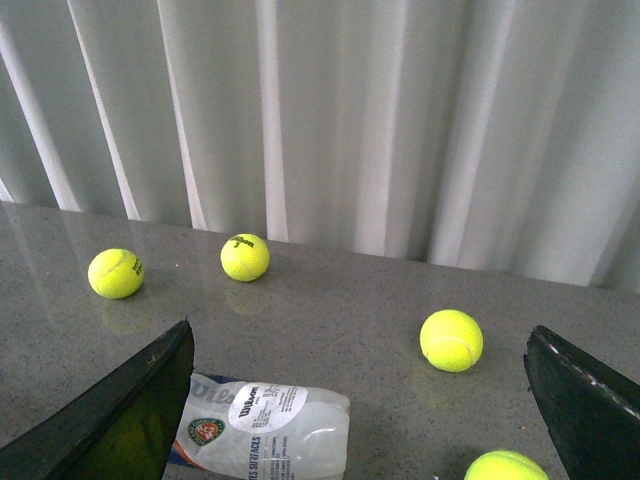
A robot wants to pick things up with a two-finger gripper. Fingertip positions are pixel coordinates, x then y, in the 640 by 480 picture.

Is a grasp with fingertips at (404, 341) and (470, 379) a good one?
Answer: No

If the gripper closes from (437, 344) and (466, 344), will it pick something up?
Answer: No

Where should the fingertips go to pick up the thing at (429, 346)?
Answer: [[416, 339], [485, 348]]

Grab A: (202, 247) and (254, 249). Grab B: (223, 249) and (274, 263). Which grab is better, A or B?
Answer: B

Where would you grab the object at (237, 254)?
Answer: [[217, 263], [273, 255]]

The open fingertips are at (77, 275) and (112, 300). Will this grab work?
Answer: No

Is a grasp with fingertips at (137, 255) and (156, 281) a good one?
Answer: No

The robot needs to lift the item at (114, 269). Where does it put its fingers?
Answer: [[85, 286], [146, 263]]

